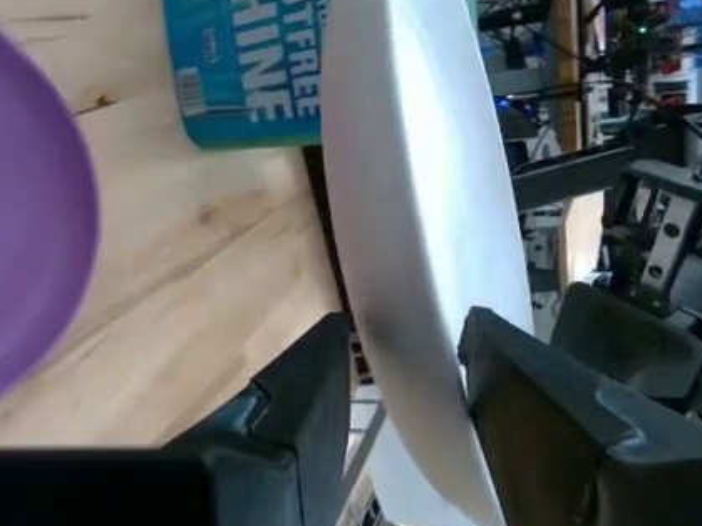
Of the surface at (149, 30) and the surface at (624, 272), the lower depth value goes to the surface at (624, 272).
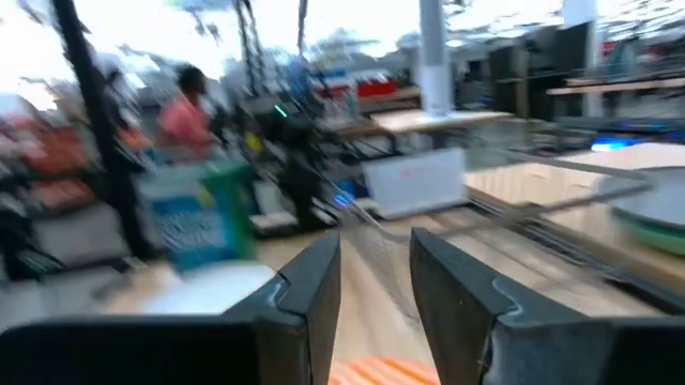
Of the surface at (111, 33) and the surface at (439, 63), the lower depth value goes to the surface at (439, 63).
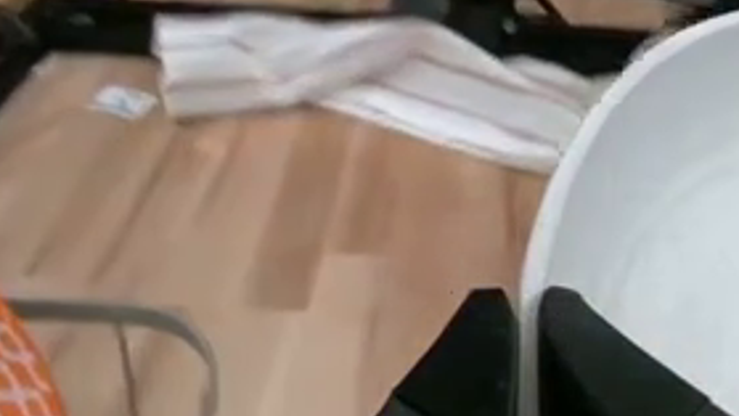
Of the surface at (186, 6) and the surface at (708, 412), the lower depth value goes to the surface at (708, 412).
